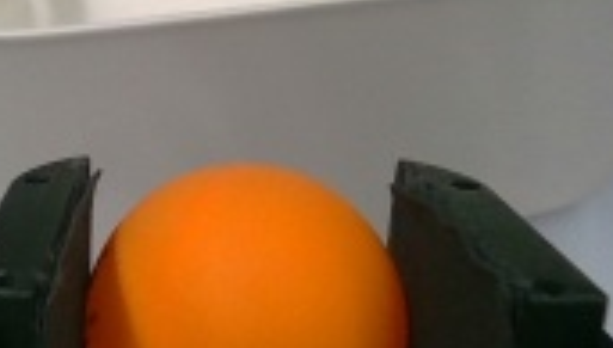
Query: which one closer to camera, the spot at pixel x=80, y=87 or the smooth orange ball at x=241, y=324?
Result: the smooth orange ball at x=241, y=324
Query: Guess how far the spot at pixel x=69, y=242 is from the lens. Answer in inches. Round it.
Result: approximately 3 in
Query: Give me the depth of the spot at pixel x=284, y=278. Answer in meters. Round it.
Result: approximately 0.09 m
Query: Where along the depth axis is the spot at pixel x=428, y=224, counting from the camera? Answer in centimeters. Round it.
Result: approximately 9 cm
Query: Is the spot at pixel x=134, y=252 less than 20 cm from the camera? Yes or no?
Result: yes
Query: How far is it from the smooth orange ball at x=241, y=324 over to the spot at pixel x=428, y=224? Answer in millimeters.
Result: approximately 25 mm
